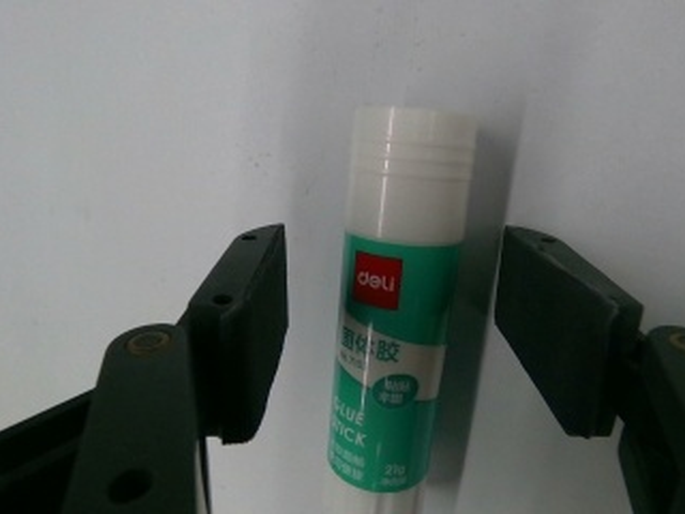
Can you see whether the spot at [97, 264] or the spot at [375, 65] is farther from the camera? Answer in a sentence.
In terms of distance to the camera, between the spot at [97, 264] and the spot at [375, 65] the larger belongs to the spot at [97, 264].
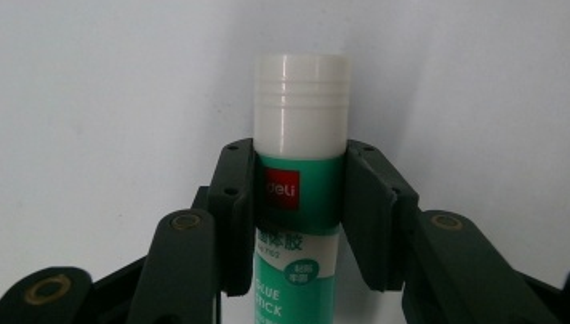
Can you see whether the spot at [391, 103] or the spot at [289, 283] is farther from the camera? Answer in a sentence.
In terms of distance to the camera, between the spot at [391, 103] and the spot at [289, 283] the larger belongs to the spot at [391, 103].
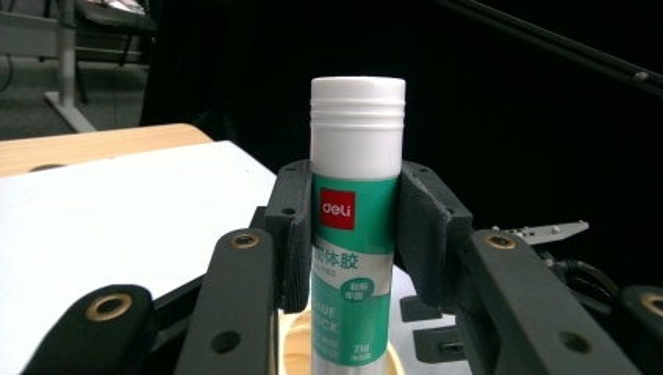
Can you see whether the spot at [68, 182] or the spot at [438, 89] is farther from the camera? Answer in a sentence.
In terms of distance to the camera, between the spot at [68, 182] and the spot at [438, 89] the larger belongs to the spot at [438, 89].
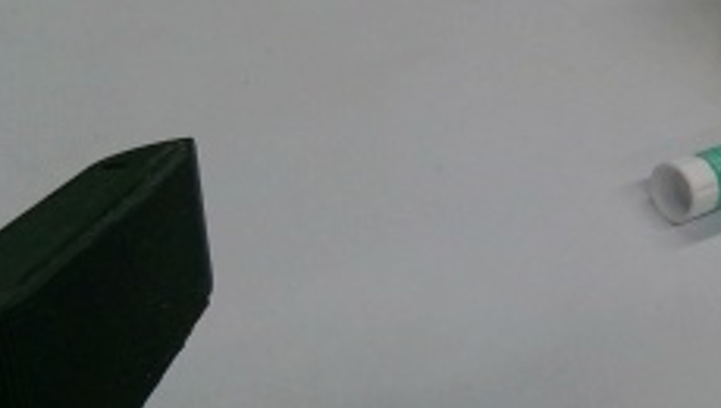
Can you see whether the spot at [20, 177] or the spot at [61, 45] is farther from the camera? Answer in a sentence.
In terms of distance to the camera, between the spot at [20, 177] and the spot at [61, 45] the larger belongs to the spot at [61, 45].
